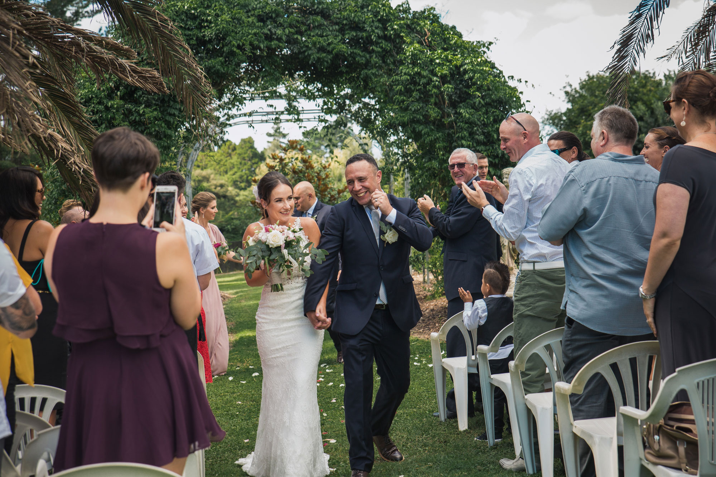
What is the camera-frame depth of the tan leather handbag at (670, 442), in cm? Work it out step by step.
Opposite edges: (689, 401), (689, 474)
Physical size parallel to the image plane ≈ 31.6 cm
Size in pixels = 474 − 401 = 73 px
Focal length ≈ 560 px
Depth = focal length × physical size / size in pixels = 560 × 31.6 / 73 = 242.4 cm
